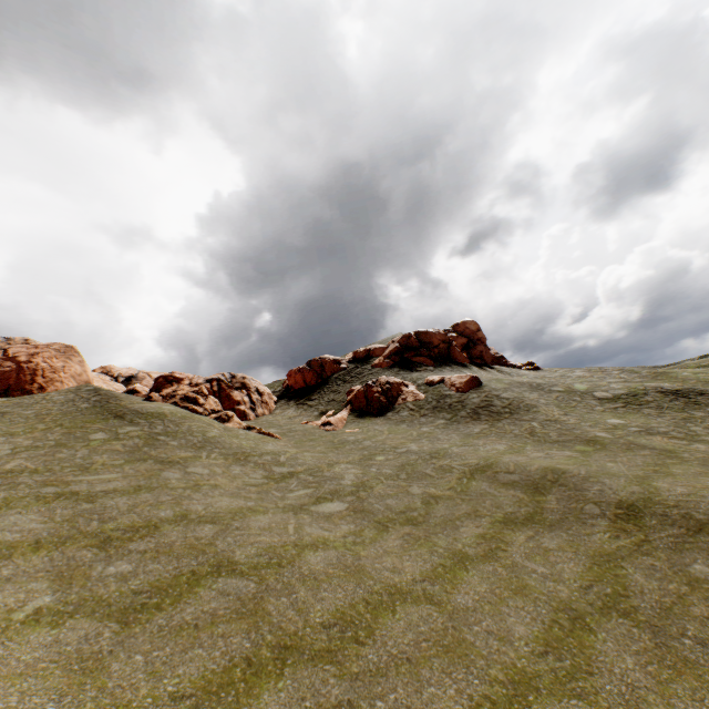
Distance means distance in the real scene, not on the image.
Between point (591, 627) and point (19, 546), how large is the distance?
14.5 m

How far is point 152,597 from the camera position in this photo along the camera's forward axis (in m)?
8.29

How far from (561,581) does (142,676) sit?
32.9 ft

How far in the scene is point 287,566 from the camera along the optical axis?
990 cm

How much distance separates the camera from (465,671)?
6.94m

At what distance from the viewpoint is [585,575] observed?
9836mm

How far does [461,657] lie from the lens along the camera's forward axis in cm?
728

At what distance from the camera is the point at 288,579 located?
30.6ft

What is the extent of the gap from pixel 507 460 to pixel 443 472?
11.2 feet

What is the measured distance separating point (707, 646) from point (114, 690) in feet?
38.1

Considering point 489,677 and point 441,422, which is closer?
point 489,677

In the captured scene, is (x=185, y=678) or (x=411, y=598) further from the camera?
(x=411, y=598)

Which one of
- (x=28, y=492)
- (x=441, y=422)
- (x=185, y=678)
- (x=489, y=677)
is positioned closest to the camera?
(x=185, y=678)

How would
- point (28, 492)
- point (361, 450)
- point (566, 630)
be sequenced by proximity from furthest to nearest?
point (361, 450) → point (28, 492) → point (566, 630)

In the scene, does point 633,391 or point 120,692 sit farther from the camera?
point 633,391

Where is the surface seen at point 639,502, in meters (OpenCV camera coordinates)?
(10.32, 5.35, 12.83)

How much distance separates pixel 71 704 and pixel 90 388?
97.0 ft

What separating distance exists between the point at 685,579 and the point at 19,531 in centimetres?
1834

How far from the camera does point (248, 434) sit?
23984 millimetres

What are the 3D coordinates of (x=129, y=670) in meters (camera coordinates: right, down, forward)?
(-4.05, 5.68, 6.37)

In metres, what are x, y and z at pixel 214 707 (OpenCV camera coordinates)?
(-2.33, 5.87, 5.90)

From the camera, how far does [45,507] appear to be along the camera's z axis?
11.6 metres

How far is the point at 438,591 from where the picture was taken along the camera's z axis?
9414mm
